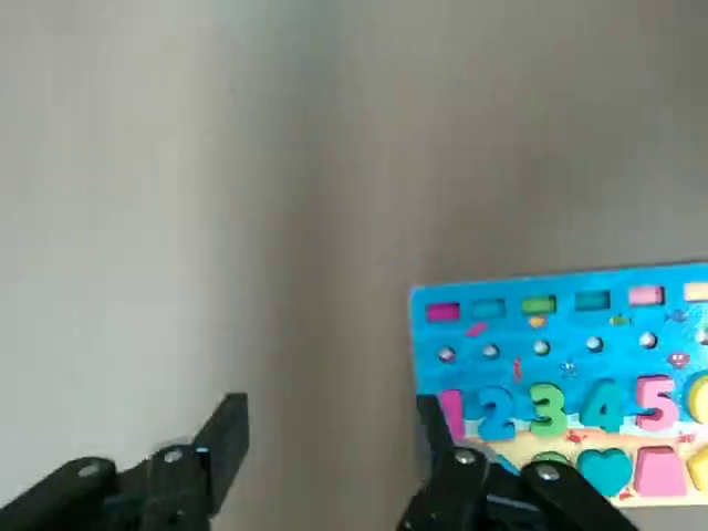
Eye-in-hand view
From the hand's current position, the toy board at <564, 387> is to the right.
